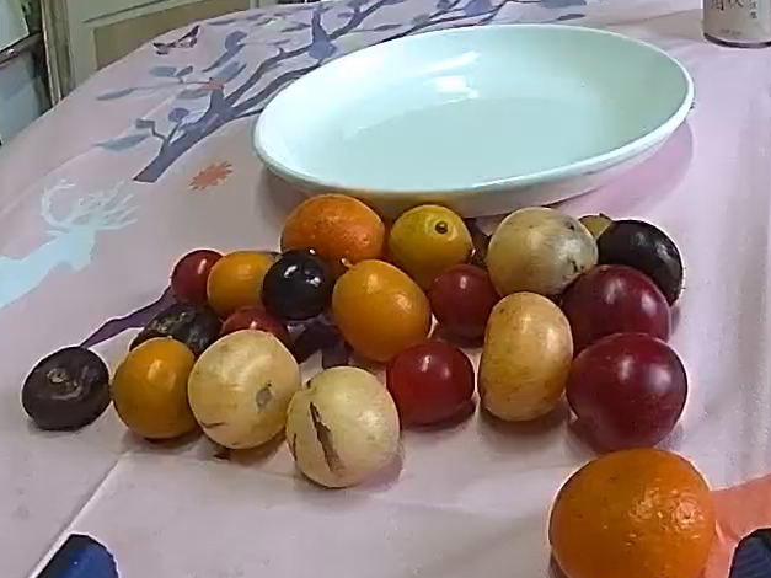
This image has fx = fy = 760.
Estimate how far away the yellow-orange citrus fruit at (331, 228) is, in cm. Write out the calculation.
Physical span ≈ 4.3 cm
Opposite edges: (290, 214), (382, 247)
Span in the image = sqrt((382 - 290)^2 + (247 - 214)^2) = 98 px
Depth = focal length * physical span / span in the image = 760 * 4.3 / 98 = 33.3 cm
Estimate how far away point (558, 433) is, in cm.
25.5
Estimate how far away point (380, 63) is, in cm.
51.0
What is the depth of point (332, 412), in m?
0.24
